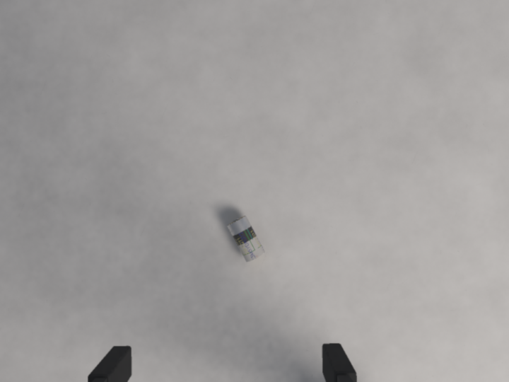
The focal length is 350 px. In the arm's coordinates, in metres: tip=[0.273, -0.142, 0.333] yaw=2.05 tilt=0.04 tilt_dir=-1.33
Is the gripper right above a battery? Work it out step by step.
Battery: at (246, 238)
Where the gripper would land: (253, 239)
Offset right in the picture ~ -0.008 m
Offset up in the picture ~ 0.001 m
Picture right, in the arm's axes = (cos(yaw), sin(yaw)) = (cos(2.05), sin(2.05)) = (-0.461, 0.887)
Picture up, in the arm's axes = (-sin(yaw), cos(yaw)) = (-0.887, -0.461)
Move = offset right * picture right + offset up * picture up = -0.008 * (-0.461, 0.887) + 0.001 * (-0.887, -0.461) = (0.003, -0.008) m
Goal = tip + move = (0.273, -0.142) + (0.003, -0.008) = (0.276, -0.150) m
Distance to move = sqrt(0.003**2 + (-0.008)**2) = 0.009 m
Lined up (within 0.02 m)? 0.009 < 0.02, so yes
